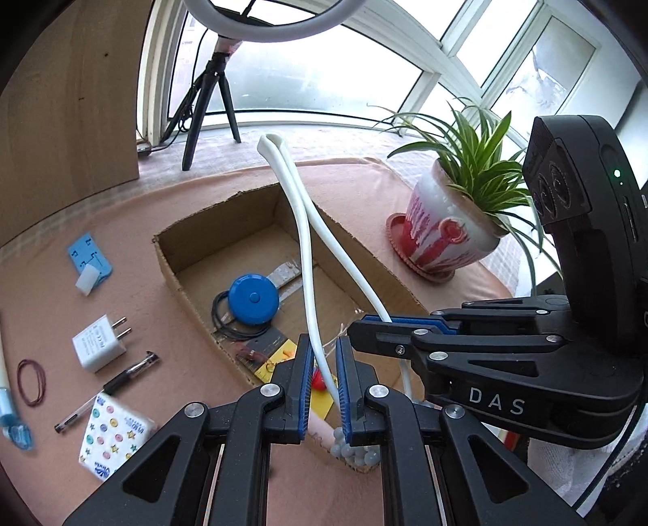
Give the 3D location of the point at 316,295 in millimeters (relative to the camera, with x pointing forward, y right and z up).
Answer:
(266, -7, -22)

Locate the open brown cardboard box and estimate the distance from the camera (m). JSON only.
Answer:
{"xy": [389, 275], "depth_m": 0.241}

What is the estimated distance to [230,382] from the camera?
0.19 m

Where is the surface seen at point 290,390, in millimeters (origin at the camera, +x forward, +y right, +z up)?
(77, -11, -39)

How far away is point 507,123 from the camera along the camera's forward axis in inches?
6.56

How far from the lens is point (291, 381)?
8.2cm

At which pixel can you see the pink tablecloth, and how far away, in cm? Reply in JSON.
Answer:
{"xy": [134, 267], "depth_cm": 20.4}

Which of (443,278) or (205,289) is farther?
(443,278)

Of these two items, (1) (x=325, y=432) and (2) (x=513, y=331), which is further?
(1) (x=325, y=432)

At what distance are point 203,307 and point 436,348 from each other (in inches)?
7.77

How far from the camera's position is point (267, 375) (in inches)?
7.66

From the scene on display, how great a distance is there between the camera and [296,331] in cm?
23.4

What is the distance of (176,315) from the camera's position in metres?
0.20

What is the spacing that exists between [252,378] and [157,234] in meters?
0.14

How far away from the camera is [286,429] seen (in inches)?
2.43

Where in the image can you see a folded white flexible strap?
(304, 227)

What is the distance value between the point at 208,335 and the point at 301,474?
0.14 m

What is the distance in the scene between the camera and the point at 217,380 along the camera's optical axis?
183 mm

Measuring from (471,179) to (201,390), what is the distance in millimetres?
365

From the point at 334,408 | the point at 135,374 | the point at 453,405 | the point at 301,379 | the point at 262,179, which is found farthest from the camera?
the point at 262,179
